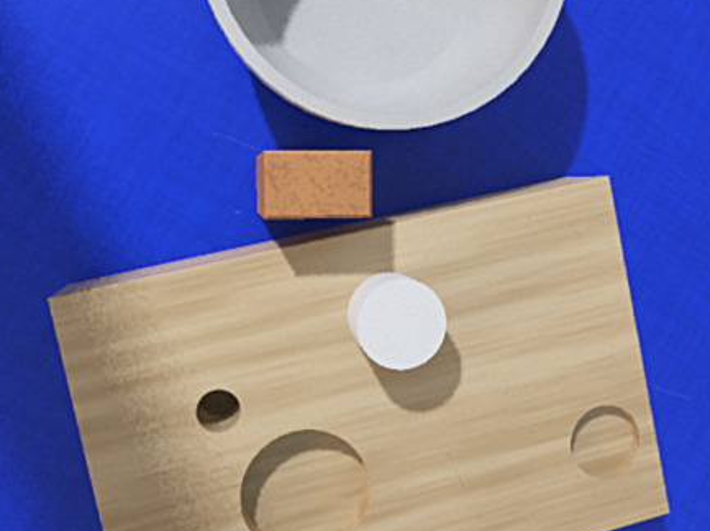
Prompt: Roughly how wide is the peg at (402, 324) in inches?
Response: 0.9

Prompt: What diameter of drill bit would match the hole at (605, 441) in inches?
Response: 0.9

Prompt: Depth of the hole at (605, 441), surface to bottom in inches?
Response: 0.2

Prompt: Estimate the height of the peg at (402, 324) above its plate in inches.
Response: 0.7

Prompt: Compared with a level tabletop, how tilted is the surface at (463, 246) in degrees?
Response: 0

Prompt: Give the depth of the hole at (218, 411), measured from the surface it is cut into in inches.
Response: 0.8

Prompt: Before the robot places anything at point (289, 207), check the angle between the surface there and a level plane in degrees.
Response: 2

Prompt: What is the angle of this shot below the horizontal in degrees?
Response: 80

